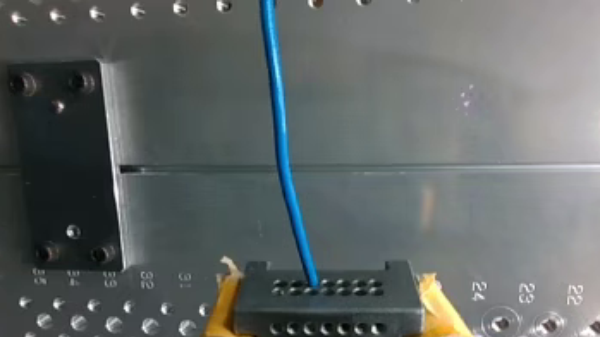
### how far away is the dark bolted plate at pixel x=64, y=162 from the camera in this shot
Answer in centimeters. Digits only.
24.8

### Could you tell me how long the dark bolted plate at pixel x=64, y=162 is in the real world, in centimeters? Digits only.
9.9

